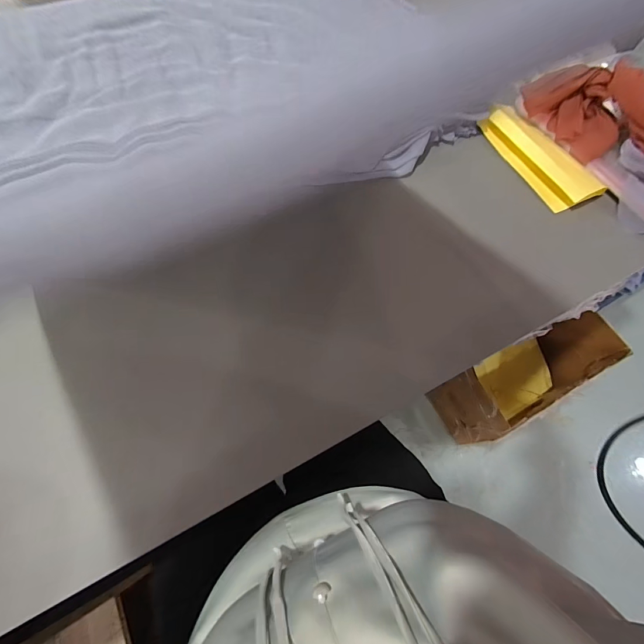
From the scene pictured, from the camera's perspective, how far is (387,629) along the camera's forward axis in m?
0.187

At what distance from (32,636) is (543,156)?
1.055m

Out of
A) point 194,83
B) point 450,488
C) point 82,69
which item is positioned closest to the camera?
point 82,69

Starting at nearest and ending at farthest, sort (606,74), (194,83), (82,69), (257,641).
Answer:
(257,641) → (606,74) → (82,69) → (194,83)

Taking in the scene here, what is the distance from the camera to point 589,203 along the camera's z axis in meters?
0.548

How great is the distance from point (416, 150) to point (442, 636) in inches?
23.79

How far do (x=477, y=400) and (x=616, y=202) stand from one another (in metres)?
0.505

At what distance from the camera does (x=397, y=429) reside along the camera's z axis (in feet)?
3.380

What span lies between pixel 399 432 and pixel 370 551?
843mm

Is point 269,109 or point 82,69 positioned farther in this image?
point 269,109

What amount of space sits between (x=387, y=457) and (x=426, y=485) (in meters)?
0.071

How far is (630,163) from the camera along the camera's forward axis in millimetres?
555

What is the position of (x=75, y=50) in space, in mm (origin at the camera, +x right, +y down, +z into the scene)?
(-524, -577, 704)

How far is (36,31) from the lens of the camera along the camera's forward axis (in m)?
0.655

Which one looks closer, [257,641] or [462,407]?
[257,641]

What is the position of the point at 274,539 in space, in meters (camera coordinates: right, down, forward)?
(-0.052, 0.238, 0.362)

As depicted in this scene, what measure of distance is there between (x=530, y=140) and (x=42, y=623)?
3.446ft

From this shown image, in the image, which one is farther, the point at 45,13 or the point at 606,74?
the point at 45,13

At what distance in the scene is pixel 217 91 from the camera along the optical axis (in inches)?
34.05

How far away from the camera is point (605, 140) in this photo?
1.868 ft

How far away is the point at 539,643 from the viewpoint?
16.4 centimetres

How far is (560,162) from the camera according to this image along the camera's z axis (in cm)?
54.9

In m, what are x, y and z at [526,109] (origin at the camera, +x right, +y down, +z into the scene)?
(0.360, -0.373, 0.576)
